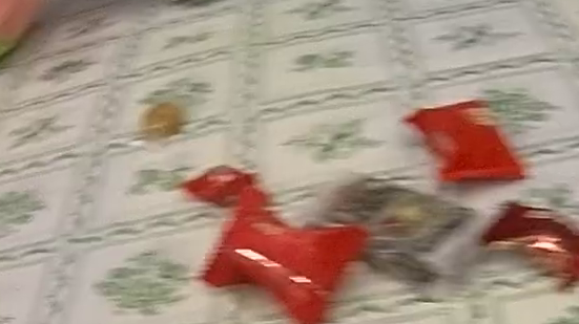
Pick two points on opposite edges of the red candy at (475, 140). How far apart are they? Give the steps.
Real span ~ 3.5 cm
Endpoints: (438, 163), (497, 128)
Span in pixels = sqrt((497 - 438)**2 + (163 - 128)**2) = 69 px
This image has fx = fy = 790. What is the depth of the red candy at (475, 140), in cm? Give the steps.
Depth = focal length * real span / span in pixels = 790 * 3.5 / 69 = 40.1 cm
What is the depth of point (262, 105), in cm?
48.5
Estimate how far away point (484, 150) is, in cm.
39.2
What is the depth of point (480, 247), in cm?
35.0
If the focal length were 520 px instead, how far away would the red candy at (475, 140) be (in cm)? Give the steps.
Depth = focal length * real span / span in pixels = 520 * 3.5 / 69 = 26.4 cm
